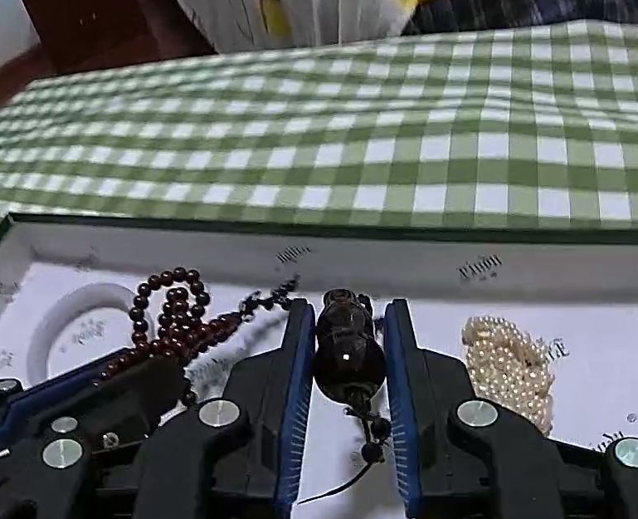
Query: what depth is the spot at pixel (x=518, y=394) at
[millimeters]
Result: It's 143 mm away.
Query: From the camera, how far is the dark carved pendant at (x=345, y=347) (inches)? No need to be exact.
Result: Roughly 5 in from the viewpoint.
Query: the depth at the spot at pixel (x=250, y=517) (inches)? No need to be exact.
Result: Looks like 3 in.
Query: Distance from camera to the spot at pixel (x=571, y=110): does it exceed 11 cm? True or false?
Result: True
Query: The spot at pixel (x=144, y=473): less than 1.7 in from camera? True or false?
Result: False
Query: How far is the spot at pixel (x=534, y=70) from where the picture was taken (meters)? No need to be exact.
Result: I'd say 0.30 m.
